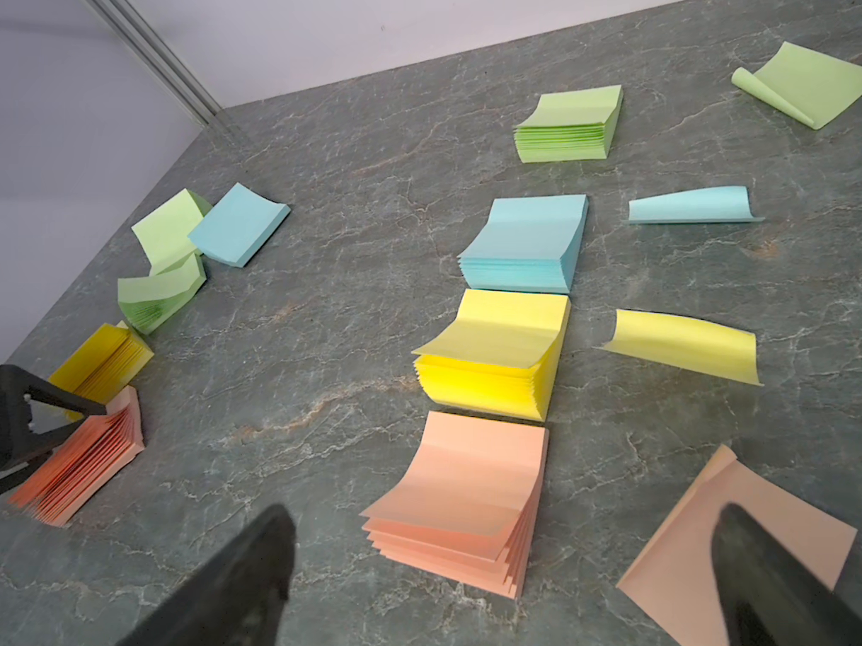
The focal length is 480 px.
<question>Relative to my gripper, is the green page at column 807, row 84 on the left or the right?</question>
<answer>right</answer>
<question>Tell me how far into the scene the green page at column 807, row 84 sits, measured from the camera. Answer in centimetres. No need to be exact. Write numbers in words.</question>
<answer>thirty-five centimetres</answer>
